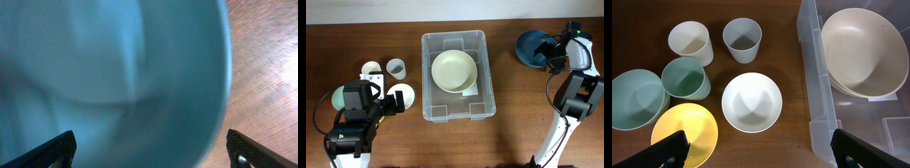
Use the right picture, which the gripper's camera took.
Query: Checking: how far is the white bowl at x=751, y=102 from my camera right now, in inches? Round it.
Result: The white bowl at x=751, y=102 sits about 14 in away.
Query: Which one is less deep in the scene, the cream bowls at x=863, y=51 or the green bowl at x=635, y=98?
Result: The green bowl is nearer the lens.
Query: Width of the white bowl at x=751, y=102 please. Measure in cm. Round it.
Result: Somewhere near 12 cm.
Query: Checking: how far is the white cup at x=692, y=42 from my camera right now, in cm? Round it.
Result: That's 35 cm.
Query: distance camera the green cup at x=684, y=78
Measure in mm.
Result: 333 mm.
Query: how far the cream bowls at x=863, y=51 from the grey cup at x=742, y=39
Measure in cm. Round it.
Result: Looks like 31 cm.
